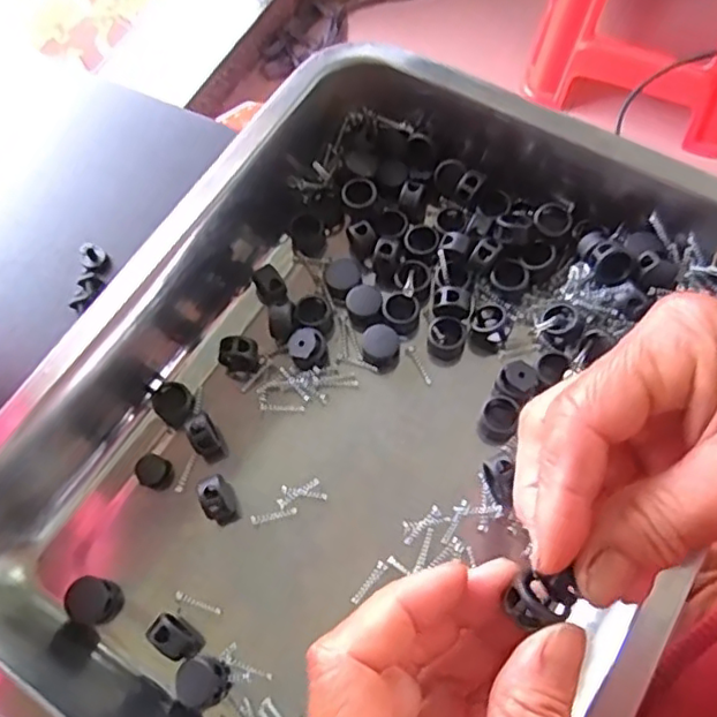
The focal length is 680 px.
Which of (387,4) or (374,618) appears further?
(387,4)

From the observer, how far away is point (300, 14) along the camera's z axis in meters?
1.484

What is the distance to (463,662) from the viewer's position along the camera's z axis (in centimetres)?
20.2

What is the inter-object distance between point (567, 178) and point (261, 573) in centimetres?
22.2

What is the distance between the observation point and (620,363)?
0.182 m

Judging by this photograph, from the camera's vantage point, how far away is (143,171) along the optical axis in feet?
1.187

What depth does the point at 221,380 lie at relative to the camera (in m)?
0.309

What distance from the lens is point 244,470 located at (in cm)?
29.5

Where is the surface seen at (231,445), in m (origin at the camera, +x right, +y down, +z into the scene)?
(-0.056, 0.038, 0.301)

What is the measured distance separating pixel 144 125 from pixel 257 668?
283 mm

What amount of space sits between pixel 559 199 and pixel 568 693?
0.221 m

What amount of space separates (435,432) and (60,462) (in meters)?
0.168

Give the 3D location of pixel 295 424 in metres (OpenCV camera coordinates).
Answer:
(-0.028, 0.029, 0.299)

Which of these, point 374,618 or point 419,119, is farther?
point 419,119

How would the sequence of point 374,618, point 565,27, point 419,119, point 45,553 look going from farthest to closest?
point 565,27 → point 419,119 → point 45,553 → point 374,618

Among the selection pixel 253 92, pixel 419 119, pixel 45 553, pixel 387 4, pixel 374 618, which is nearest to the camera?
pixel 374 618

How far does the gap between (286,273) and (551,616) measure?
0.205 metres

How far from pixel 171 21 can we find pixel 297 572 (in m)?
1.439

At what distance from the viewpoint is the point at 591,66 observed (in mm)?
1244

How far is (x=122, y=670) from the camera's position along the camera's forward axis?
0.259 meters

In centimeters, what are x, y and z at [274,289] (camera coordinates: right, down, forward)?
(-3.8, -3.1, 31.2)

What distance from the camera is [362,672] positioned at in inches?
6.51
